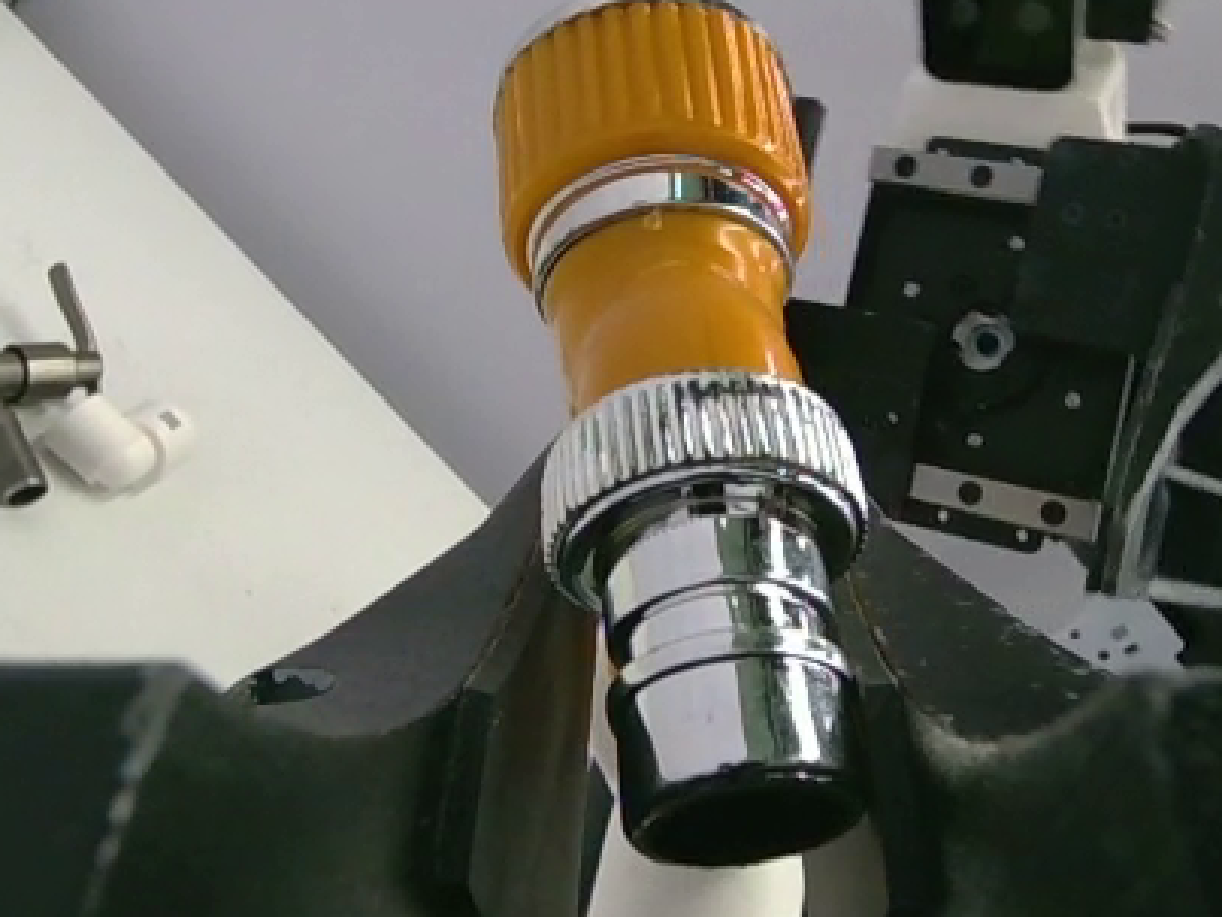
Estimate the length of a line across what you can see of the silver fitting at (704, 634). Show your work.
Real size ≈ 3.8 cm
Edge pixels: (704, 373), (704, 864)
Apparent size = 864 - 373 = 491 px
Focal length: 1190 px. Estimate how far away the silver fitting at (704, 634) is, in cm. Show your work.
Distance from the camera = focal length · real size / apparent size = 1190 · 3.8 / 491 = 9.2 cm
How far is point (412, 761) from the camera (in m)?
0.052
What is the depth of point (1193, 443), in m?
0.262
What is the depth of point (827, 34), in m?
0.822
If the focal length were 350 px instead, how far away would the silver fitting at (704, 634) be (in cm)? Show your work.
Distance from the camera = focal length · real size / apparent size = 350 · 3.8 / 491 = 2.7 cm
